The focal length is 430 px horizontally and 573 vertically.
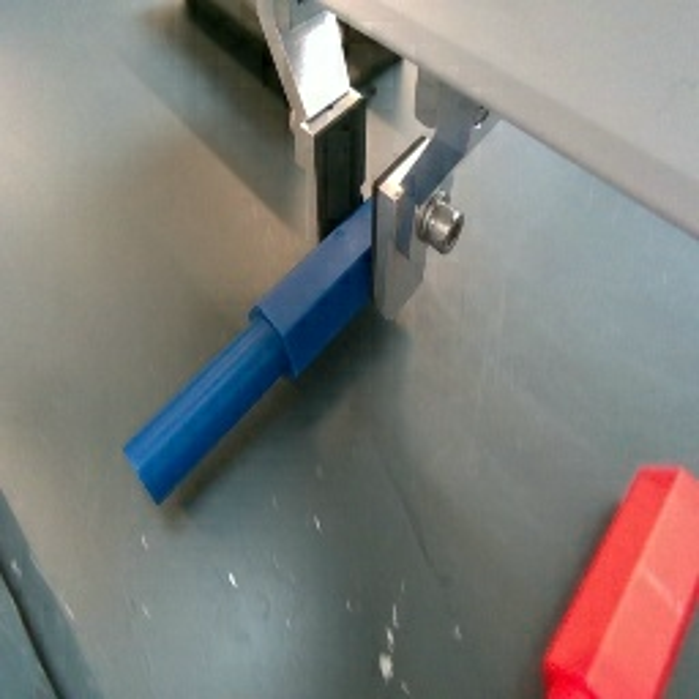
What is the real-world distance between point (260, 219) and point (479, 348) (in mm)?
94

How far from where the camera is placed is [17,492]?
12.2cm

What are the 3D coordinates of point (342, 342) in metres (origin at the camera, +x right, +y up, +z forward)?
(0.000, 0.002, 0.150)

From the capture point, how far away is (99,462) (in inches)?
4.99

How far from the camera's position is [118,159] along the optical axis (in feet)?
0.608

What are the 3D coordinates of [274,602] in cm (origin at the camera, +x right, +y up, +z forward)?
(-1.8, -5.1, 11.3)

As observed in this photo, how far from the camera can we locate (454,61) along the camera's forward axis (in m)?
0.073

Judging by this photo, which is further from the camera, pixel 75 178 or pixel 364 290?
pixel 75 178

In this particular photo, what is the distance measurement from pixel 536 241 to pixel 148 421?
15.7 centimetres

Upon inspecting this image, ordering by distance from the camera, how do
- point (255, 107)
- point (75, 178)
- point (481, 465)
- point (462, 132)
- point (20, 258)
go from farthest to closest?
1. point (255, 107)
2. point (75, 178)
3. point (20, 258)
4. point (481, 465)
5. point (462, 132)

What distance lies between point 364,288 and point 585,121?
93 millimetres

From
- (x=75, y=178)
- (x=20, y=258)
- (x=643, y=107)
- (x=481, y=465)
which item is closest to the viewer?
(x=643, y=107)

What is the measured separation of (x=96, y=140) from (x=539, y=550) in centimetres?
21.4

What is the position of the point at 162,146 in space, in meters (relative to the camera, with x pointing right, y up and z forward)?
(-0.081, 0.069, 0.191)

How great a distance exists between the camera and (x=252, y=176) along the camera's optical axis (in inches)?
7.30

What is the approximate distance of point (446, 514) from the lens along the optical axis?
0.126 m

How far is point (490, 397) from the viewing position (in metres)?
0.144

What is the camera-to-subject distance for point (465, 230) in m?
0.178

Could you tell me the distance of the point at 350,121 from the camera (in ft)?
0.464

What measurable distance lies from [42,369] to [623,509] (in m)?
0.182

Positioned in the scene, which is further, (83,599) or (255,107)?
(255,107)

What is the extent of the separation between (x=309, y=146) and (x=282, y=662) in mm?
113

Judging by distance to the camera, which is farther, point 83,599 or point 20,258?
point 20,258
